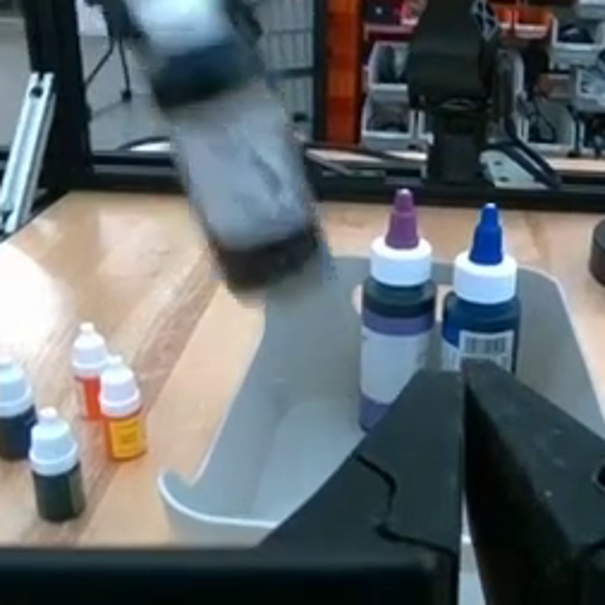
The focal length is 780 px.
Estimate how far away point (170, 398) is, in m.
0.41
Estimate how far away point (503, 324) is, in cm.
33.5
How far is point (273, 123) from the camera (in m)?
0.22
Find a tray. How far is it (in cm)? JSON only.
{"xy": [288, 438], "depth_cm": 36.9}
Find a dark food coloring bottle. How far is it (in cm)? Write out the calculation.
Position in the image: (53, 443)
Endpoints: (47, 407), (63, 521)
Span in the image = sqrt((63 - 47)^2 + (521 - 407)^2) = 115 px
Physical span: about 4.8 cm
Depth = focal length * physical span / span in the image = 780 * 4.8 / 115 = 32.6 cm
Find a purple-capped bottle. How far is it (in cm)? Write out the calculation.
Position in the image: (398, 302)
Endpoints: (361, 308), (433, 311)
Span in the image = sqrt((433 - 361)^2 + (311 - 308)^2) = 72 px
Physical span: about 3.2 cm
Depth = focal length * physical span / span in the image = 780 * 3.2 / 72 = 34.7 cm
